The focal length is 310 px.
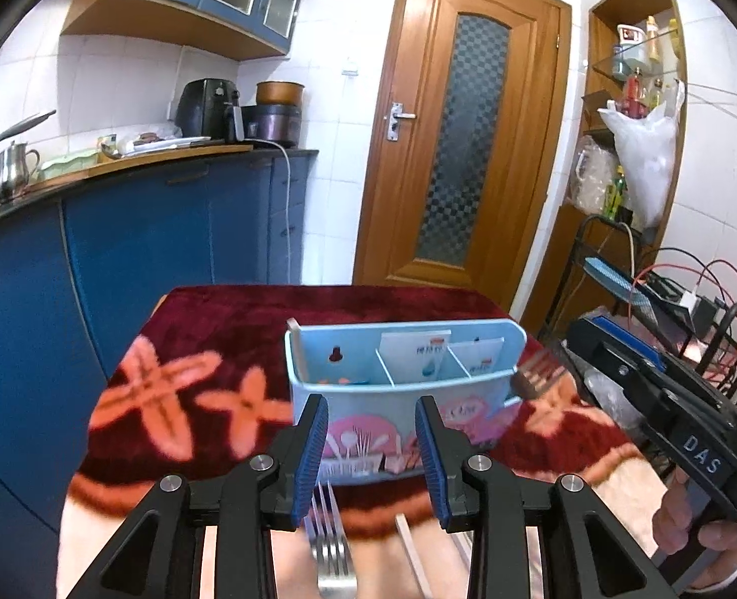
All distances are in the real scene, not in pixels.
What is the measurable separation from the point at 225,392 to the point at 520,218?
144.9cm

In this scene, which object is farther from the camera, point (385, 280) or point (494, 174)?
point (385, 280)

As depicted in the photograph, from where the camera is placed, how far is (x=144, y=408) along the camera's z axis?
220 millimetres

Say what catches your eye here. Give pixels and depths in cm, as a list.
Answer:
- fork [333,556]: 14.6 cm
- red patterned table cloth [220,330]: 34.7 cm
- light blue utensil caddy [401,396]: 16.8 cm
- pale stick [294,346]: 19.3 cm
- chopstick [417,563]: 14.8 cm
- wooden door [457,145]: 122.8 cm

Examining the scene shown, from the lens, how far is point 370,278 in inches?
61.23

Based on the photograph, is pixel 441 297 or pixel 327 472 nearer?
pixel 327 472

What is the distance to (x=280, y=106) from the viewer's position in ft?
3.670

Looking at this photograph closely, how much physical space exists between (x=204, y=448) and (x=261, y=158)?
3.341 feet

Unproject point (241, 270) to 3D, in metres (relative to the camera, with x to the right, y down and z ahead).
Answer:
(-0.461, -0.112, 1.067)

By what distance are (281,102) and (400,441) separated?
55.53 inches

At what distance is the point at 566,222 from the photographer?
43.09 inches

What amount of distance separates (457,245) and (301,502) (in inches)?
58.18

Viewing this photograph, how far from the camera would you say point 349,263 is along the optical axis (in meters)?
1.633

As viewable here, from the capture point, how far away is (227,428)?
0.230 m

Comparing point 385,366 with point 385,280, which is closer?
point 385,366

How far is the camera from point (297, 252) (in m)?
1.574

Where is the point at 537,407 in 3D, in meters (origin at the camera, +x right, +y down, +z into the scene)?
(0.204, 0.127, 0.318)

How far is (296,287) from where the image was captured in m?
0.474
